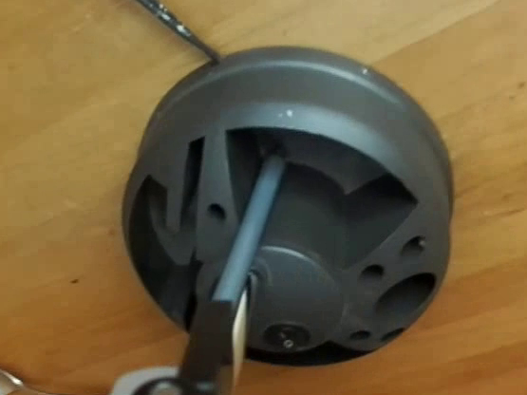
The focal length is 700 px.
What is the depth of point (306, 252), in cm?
30.1
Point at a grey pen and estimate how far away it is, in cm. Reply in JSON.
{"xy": [254, 225], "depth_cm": 29.0}
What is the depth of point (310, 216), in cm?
31.8
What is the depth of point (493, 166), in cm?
36.1
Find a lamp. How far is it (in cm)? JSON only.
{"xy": [305, 287], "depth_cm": 30.8}
